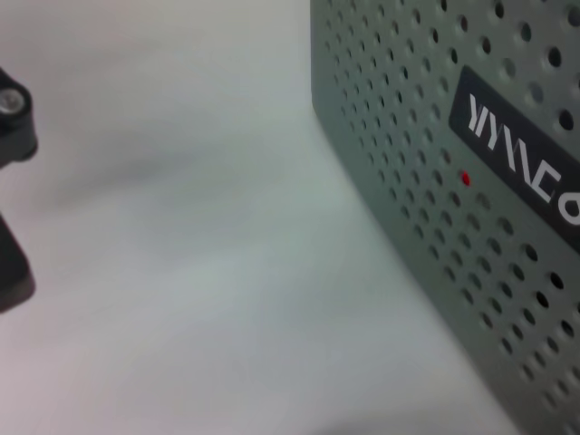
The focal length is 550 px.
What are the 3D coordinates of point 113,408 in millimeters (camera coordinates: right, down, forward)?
(-69, 72, 211)

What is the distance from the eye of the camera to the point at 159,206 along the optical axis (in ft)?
0.880

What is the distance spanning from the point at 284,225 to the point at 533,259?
0.420 feet

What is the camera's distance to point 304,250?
0.827ft

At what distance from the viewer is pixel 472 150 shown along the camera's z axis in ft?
0.539

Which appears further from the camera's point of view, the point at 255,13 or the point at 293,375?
the point at 255,13

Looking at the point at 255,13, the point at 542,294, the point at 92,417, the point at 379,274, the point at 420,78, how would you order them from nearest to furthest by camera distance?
1. the point at 542,294
2. the point at 420,78
3. the point at 92,417
4. the point at 379,274
5. the point at 255,13

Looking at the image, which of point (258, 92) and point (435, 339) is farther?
point (258, 92)

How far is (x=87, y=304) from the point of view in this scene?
0.779 feet

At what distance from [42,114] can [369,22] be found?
197 mm

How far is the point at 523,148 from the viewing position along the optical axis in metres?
0.144

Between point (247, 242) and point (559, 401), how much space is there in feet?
0.464

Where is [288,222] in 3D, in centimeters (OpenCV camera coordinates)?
(-0.3, 0.1, 26.2)

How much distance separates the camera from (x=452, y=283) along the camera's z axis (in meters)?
0.201

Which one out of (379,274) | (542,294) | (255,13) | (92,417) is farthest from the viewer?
(255,13)

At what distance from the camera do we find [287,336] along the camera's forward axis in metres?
0.227

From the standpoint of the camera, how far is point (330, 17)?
23.6cm

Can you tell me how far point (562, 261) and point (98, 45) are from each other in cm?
29.9

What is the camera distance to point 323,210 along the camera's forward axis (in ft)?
0.871

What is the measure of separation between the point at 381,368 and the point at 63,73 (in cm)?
24.8

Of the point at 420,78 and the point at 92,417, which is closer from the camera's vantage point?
the point at 420,78

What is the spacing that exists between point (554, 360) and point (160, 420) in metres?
0.139

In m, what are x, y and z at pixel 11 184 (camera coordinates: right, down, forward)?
(-0.142, -0.018, 0.277)
